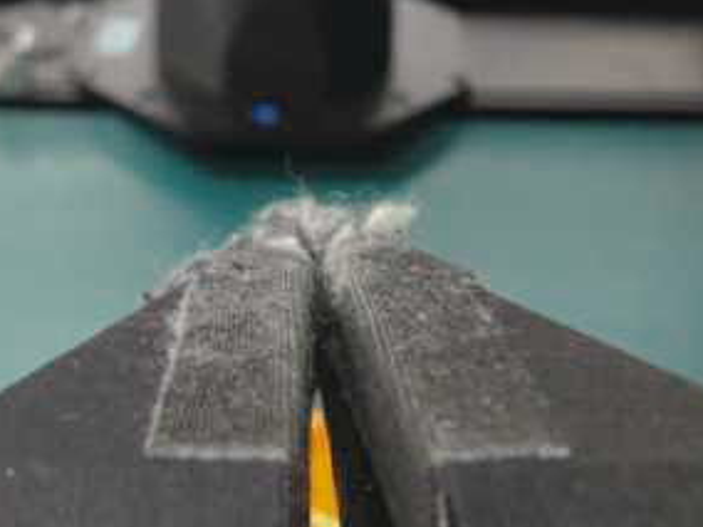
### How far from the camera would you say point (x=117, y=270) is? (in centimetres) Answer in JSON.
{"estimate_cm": 58.8}

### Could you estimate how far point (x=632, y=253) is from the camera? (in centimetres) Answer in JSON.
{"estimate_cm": 62.5}

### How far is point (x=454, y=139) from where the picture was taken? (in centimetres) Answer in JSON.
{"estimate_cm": 68.9}

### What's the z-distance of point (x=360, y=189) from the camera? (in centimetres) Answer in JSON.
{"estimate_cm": 64.5}

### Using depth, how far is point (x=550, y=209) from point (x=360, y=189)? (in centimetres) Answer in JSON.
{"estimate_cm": 7.6}

